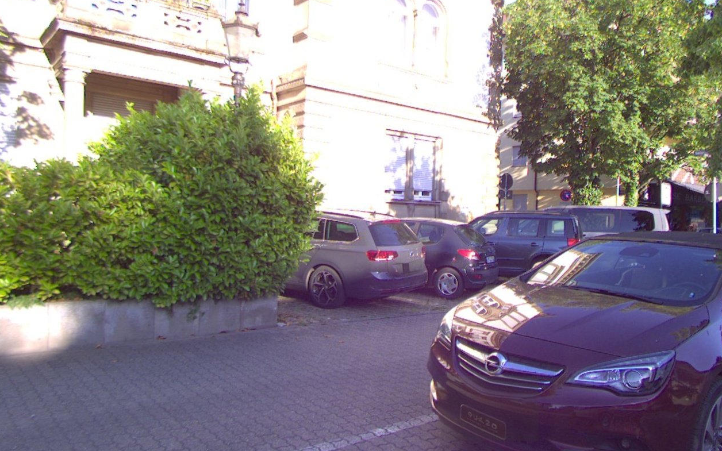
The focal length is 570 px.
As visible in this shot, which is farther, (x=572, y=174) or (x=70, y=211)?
(x=572, y=174)

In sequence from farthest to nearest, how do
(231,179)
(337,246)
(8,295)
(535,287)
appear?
(337,246), (231,179), (8,295), (535,287)

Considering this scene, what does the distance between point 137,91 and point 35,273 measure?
870 cm

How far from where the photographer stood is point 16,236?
5.43m

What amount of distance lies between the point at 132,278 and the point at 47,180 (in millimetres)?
1228

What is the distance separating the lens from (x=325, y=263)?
8890mm

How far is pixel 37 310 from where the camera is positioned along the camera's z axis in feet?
18.5

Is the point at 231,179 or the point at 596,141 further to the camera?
the point at 596,141

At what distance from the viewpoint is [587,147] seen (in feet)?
65.1

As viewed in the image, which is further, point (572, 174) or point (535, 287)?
point (572, 174)

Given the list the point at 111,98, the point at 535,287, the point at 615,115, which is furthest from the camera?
the point at 615,115

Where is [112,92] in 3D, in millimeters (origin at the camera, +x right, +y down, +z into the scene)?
(-5540, -2871, 13041)

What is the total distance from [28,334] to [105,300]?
2.40ft

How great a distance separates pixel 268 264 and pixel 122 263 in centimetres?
160

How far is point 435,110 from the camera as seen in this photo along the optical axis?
55.6ft

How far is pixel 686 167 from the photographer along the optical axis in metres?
27.3

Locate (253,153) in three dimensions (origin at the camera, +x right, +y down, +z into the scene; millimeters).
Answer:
(-1289, -844, 7002)

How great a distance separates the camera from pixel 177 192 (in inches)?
247

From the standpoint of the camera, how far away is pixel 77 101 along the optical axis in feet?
41.0

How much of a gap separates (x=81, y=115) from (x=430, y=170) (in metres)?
9.41

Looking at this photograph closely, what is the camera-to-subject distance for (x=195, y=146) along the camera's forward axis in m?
6.43

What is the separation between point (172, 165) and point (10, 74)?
7773 mm

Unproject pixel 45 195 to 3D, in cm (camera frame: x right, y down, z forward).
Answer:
(-314, -29, 585)
